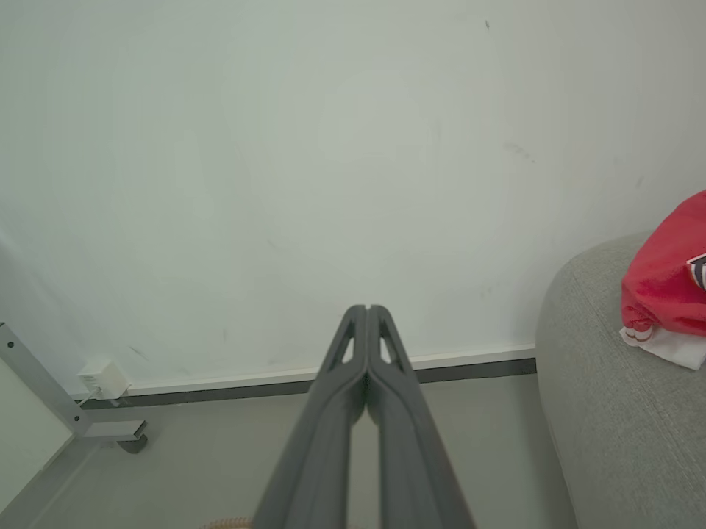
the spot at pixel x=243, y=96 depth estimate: 563 mm
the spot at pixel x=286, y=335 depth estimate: 773 mm
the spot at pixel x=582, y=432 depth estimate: 303 mm
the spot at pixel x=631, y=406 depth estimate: 252 mm
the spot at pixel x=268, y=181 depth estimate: 618 mm
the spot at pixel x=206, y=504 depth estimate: 653 mm
